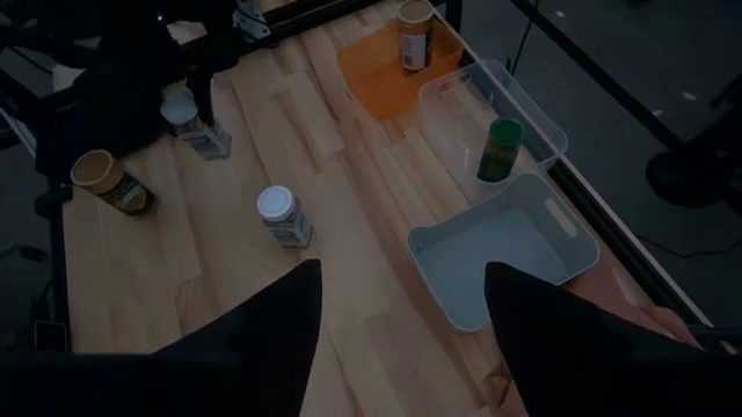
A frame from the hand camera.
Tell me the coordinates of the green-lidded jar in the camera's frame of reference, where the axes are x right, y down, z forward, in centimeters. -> (16.5, -9.8, 47.5)
